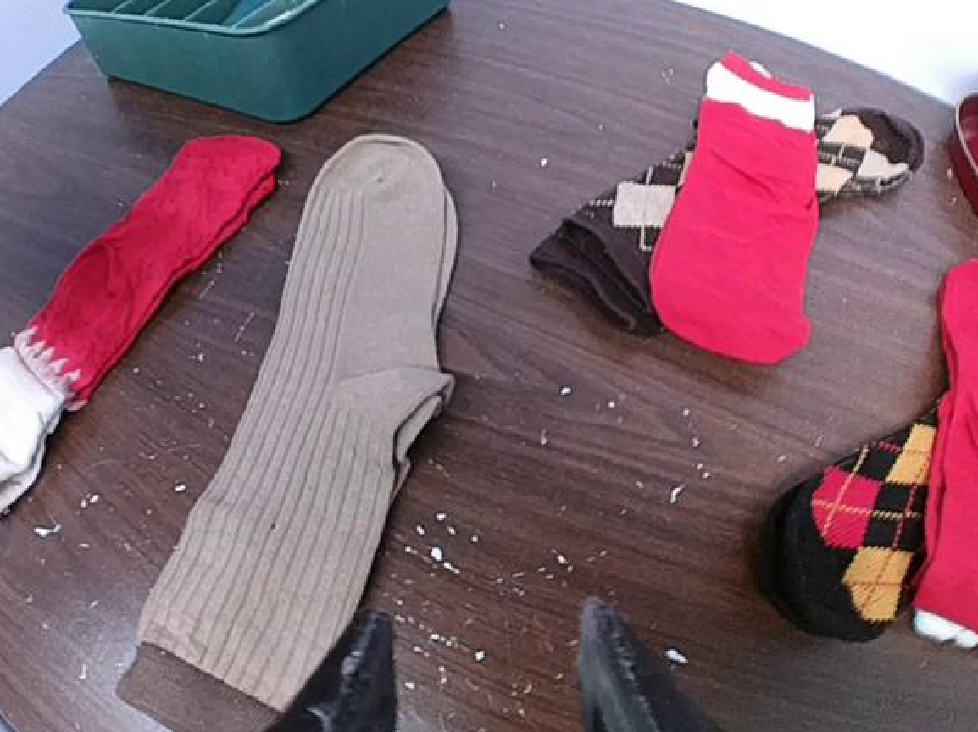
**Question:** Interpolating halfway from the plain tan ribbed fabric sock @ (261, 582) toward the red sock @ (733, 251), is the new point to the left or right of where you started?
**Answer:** right

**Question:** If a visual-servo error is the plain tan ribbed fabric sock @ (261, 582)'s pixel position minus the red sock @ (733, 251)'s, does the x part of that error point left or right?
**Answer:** left

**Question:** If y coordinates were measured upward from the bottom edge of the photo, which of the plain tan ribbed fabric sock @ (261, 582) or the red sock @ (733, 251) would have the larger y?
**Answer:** the red sock

